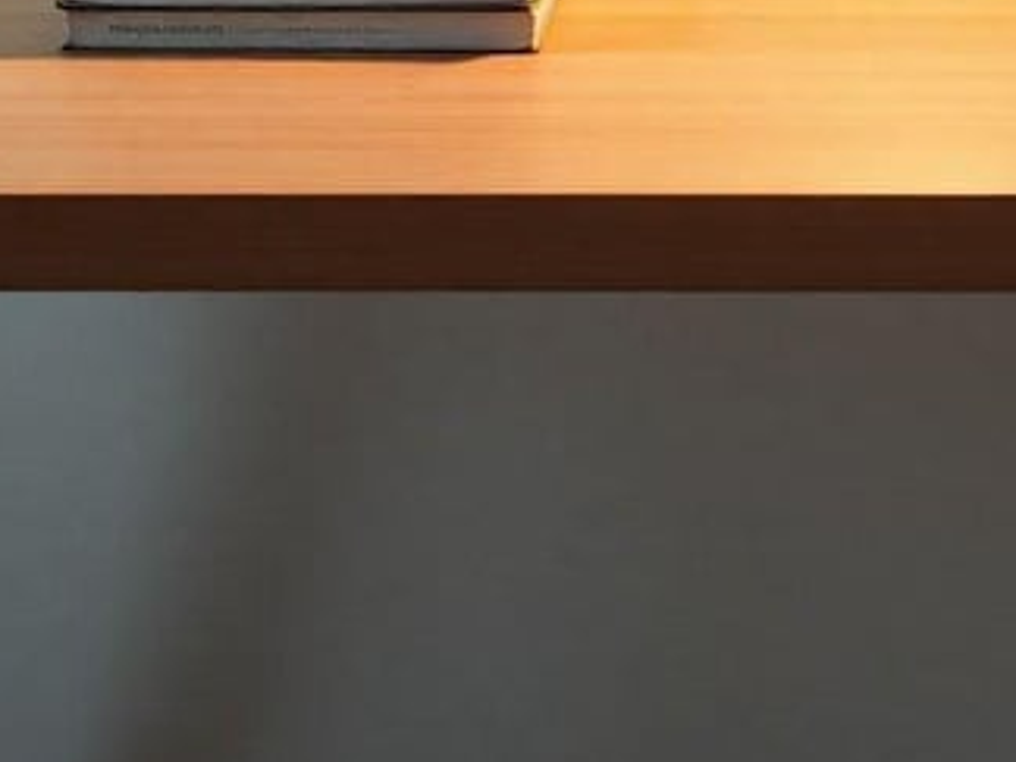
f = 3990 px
Query: Estimate depth: the closed book at (318, 23). I need it in m. A rough figure will do. Answer in JSON.
Result: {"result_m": 1.9}
Query: What's the end-to-end length of the closed book at (318, 23) in m? A rough figure will do. Answer in JSON.
Result: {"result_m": 0.2}
